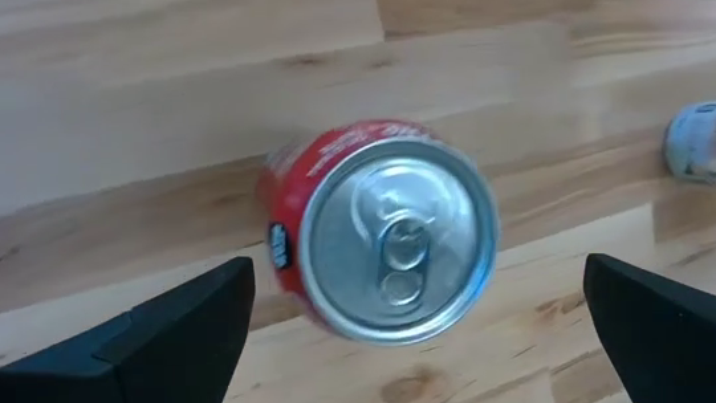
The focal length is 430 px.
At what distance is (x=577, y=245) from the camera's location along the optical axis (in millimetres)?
279

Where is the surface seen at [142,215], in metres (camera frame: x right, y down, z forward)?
(-0.102, 0.007, 0.208)

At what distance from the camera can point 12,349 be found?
201mm

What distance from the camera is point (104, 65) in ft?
0.645

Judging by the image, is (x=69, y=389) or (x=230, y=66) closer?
(x=69, y=389)

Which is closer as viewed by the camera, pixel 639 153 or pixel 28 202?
pixel 28 202

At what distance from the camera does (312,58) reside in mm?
220

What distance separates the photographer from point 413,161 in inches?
4.36

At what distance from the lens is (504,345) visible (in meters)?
0.272

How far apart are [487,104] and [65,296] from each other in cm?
23.8

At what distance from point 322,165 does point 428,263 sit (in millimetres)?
38

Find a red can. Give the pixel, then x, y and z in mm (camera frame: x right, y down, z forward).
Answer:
(377, 232), at (5, 8, 109)

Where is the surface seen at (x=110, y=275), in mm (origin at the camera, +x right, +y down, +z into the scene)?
(-117, 35, 208)

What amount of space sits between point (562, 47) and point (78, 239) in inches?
11.14

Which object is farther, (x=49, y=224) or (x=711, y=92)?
(x=711, y=92)

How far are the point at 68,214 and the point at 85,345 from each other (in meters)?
0.162

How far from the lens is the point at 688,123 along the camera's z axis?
272mm

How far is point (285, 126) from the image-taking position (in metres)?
0.221
